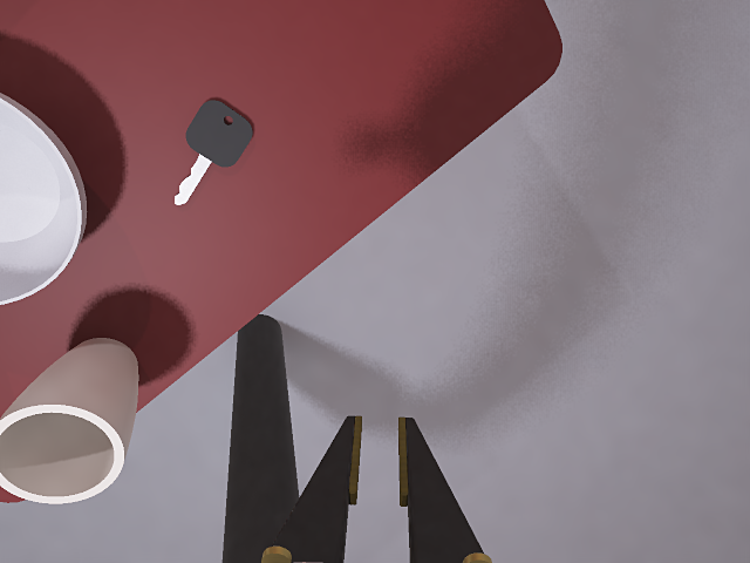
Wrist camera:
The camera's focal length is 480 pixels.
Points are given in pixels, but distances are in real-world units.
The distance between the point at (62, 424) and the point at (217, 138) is 15.0 centimeters.
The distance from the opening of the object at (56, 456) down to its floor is 6.3 centimeters.
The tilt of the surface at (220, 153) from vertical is 90 degrees.
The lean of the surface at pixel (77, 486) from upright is 1 degree.
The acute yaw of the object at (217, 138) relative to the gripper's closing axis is 54 degrees.
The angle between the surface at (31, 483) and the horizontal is 89 degrees.
